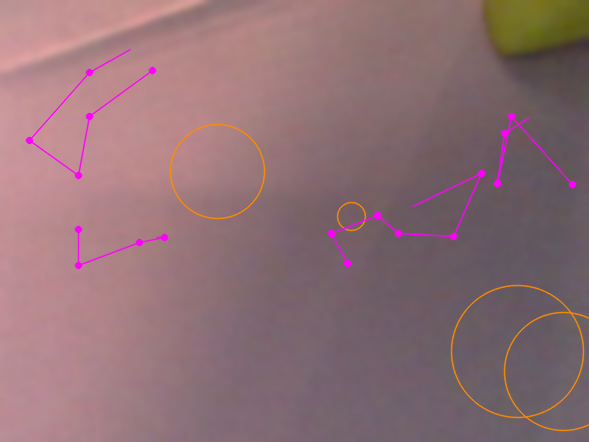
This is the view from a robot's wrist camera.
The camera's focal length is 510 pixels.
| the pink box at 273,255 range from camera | 10.5 centimeters. |
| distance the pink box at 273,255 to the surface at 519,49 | 5.9 centimeters. |
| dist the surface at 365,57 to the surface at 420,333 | 5.6 centimeters. |
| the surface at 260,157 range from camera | 11.0 centimeters. |
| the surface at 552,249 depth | 8.9 centimeters. |
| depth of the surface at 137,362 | 11.1 centimeters. |
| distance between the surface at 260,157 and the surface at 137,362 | 5.3 centimeters. |
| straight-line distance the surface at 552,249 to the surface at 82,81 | 11.8 centimeters. |
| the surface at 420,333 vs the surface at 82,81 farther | The surface at 82,81. |
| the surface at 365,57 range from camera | 10.6 centimeters. |
